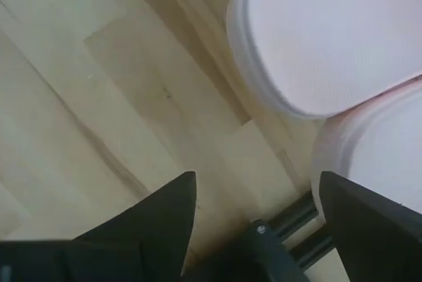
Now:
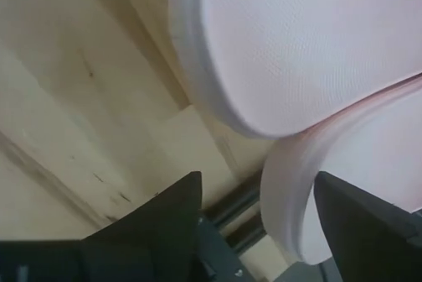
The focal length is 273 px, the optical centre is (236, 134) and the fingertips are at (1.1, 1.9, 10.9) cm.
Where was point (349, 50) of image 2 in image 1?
[383, 43]
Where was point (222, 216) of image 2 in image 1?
[284, 227]
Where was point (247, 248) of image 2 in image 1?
[313, 262]
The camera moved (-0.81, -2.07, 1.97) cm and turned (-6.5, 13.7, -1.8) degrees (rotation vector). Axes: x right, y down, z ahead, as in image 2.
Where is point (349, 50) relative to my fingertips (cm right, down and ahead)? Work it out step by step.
In image 1: (383, 43)
Lens distortion: small
Without the rotation = (383, 43) rotated by (6.5, -13.7, 1.8) degrees = (314, 21)
Parallax in x = 314 - 349 = -35 px
Pixels from centre = 314 - 236 = 78 px
Depth = (focal length * move right - pixels from centre * move ahead) / parallax = (273 * (-0.81) - 78 * 1.97) / (-35) = (-221.13 - 153.66) / (-35) = -374.79 / (-35) = 10.7 cm
Right of the camera = (x - centre x) * depth / focal length = (349 - 236) * 10.7 / 273 = 4.4 cm
Down from the camera = (y - centre y) * depth / focal length = (50 - 134) * 10.7 / 273 = -3.3 cm
Offset = (right, down, depth) - fingertips = (4.4, -3.3, 10.7) - (1.1, 1.9, 10.9) = (3.3, -5.2, -0.2) cm
Between the fingers? no
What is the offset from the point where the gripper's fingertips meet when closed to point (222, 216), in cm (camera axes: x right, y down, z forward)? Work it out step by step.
In image 1: (284, 227)
Lens distortion: small
Without the rotation = (284, 227) rotated by (6.5, -13.7, 1.8) degrees = (215, 193)
Parallax in y = 193 - 216 = -23 px
Pixels from centre = 193 - 134 = 59 px
Depth = (focal length * move down - pixels from centre * move ahead) / parallax = (273 * (-2.07) - 59 * 1.97) / (-23) = (-565.11 - 116.23) / (-23) = -681.34 / (-23) = 29.6 cm
Right of the camera = (x - centre x) * depth / focal length = (222 - 236) * 29.6 / 273 = -1.5 cm
Down from the camera = (y - centre y) * depth / focal length = (216 - 134) * 29.6 / 273 = 8.9 cm
Offset = (right, down, depth) - fingertips = (-1.5, 8.9, 29.6) - (1.1, 1.9, 10.9) = (-2.6, 7.0, 18.7) cm
Between the fingers? no
